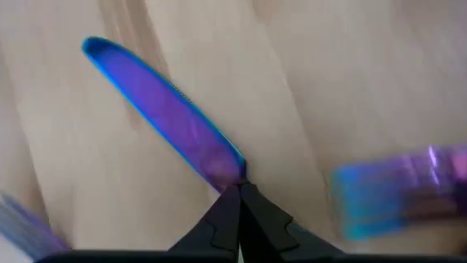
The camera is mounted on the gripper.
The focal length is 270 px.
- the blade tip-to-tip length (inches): 3.4
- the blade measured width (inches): 0.7
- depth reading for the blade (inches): 4.2
